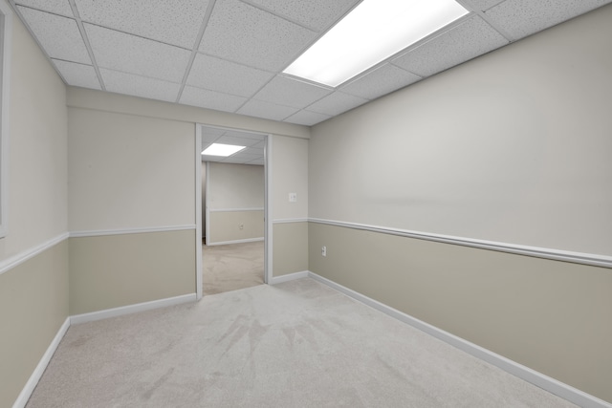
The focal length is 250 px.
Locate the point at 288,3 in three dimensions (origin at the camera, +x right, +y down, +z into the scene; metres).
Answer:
(-0.10, -1.16, 1.45)

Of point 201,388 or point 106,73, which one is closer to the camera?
point 201,388

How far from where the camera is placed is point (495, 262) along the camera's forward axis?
1.93m

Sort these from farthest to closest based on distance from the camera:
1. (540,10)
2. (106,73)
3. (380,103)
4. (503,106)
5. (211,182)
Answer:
(211,182) > (380,103) > (106,73) > (503,106) > (540,10)

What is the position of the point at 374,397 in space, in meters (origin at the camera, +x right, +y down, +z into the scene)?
(0.44, 1.25, 1.62)

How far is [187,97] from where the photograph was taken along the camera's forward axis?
2.81 m

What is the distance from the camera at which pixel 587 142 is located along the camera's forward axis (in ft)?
5.04

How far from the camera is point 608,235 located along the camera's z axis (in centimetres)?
146

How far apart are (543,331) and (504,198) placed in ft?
3.05

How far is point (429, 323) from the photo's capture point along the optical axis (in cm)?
236

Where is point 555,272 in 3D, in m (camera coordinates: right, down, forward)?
(1.64, 0.45, 1.66)

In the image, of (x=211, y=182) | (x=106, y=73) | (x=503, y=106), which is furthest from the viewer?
(x=211, y=182)

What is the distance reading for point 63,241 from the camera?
2398mm

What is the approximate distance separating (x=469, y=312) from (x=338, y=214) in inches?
72.8

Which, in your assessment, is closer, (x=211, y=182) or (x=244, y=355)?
(x=244, y=355)

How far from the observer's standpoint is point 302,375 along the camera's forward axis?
1818 millimetres

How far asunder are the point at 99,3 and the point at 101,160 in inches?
68.2

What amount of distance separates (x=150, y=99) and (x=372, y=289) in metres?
3.36

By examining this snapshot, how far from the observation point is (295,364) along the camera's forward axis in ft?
6.35

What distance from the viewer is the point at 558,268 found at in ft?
5.38

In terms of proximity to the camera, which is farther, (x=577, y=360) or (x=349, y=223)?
(x=349, y=223)

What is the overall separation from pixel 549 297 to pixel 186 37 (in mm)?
3026

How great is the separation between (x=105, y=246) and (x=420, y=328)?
335 cm
